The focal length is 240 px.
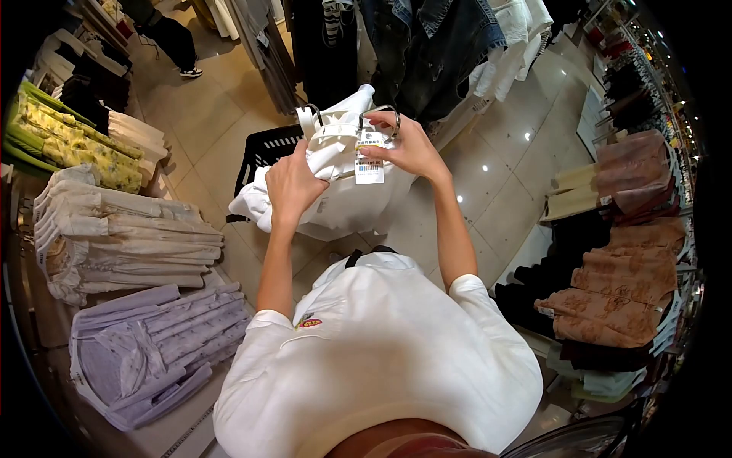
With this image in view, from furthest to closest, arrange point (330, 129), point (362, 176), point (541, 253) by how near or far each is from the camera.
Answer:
point (541, 253), point (362, 176), point (330, 129)

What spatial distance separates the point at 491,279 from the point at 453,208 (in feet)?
4.87

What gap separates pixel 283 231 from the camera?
0.33 m

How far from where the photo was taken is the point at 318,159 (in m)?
0.35

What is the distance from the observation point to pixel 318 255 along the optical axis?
4.608ft

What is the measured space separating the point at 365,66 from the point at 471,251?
2.491 feet

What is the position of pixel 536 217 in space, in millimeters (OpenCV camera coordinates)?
(1385, 18, 1385)

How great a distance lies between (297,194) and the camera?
0.33 metres

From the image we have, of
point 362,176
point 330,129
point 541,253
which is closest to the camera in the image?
point 330,129

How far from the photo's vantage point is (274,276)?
1.151 ft

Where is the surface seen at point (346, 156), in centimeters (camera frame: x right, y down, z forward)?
(-1.4, -9.8, 38.3)

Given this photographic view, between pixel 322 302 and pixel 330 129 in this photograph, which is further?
pixel 322 302

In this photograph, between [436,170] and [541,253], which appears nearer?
[436,170]

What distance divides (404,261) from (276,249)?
0.35m

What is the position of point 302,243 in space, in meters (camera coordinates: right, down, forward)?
(-0.296, 0.159, 1.326)

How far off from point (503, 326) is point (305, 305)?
341 millimetres

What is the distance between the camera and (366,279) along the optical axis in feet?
1.31

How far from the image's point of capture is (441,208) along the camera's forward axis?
13.86 inches

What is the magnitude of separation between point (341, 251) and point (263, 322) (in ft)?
3.50

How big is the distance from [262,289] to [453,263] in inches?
12.76

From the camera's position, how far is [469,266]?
0.36 meters

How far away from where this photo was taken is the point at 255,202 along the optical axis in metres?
0.37

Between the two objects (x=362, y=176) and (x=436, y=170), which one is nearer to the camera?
(x=436, y=170)
